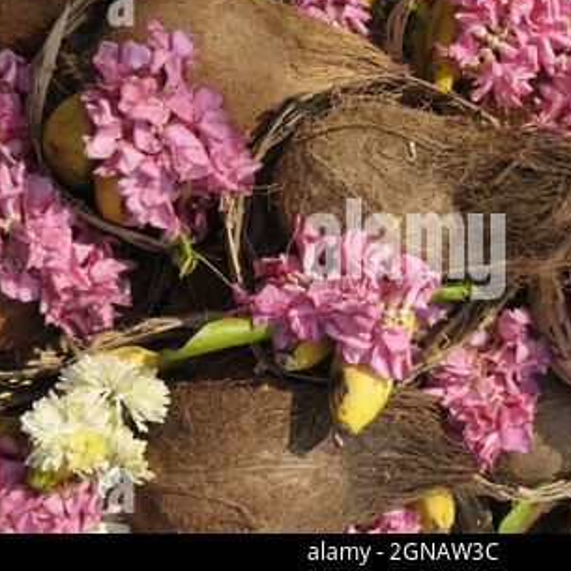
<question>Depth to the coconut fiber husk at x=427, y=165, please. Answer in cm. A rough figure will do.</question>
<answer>About 88cm.</answer>
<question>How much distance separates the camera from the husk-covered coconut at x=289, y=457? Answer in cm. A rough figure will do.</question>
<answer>About 88cm.</answer>
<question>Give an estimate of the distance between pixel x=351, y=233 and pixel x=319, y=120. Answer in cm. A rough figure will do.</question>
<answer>About 8cm.</answer>
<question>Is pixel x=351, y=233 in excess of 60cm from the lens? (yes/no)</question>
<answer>Yes.</answer>
